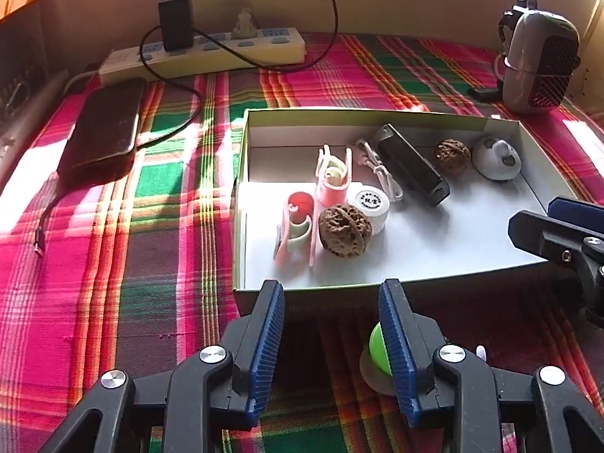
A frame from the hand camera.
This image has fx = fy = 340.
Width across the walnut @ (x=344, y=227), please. 2.9 cm
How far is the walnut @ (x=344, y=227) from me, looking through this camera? 17.9 cm
